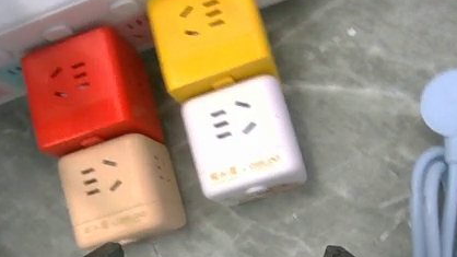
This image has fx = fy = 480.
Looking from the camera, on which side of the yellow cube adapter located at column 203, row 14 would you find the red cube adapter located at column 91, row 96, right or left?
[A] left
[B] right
A
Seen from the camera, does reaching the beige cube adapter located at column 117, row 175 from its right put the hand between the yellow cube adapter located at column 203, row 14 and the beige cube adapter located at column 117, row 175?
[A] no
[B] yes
B
